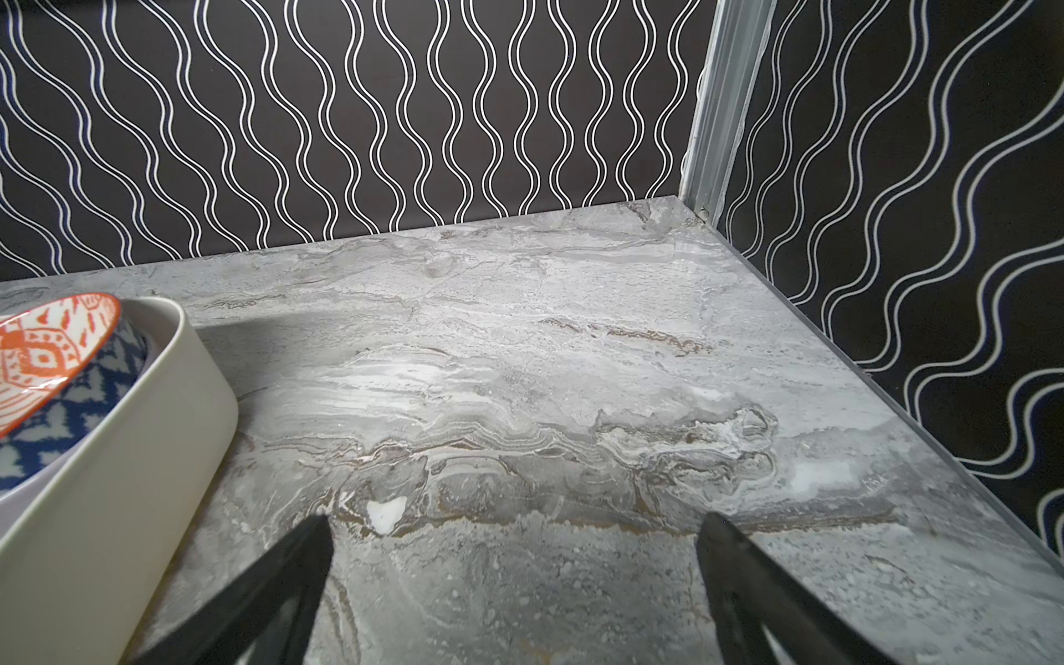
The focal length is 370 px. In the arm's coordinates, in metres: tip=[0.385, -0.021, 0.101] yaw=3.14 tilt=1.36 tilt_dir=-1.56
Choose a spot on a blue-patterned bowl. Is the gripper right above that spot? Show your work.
Blue-patterned bowl: at (87, 397)
Going straight down, the gripper lands at: (526, 642)
Gap right in the picture: about -0.187 m
Gap up in the picture: about 0.069 m
Picture right, in the arm's axes = (cos(yaw), sin(yaw)) = (cos(3.14), sin(3.14)) = (-1.000, 0.002)
Picture up, in the arm's axes = (-sin(yaw), cos(yaw)) = (-0.002, -1.000)
Move = gap right * picture right + gap up * picture up = -0.187 * (-1.000, 0.002) + 0.069 * (-0.002, -1.000) = (0.187, -0.069) m
New position = tip + move = (0.385, -0.021) + (0.187, -0.069) = (0.572, -0.090) m
Length of the move = sqrt(0.187^2 + (-0.069)^2) = 0.199 m
Lined up (within 0.02 m)? 0.199 >= 0.02, so no
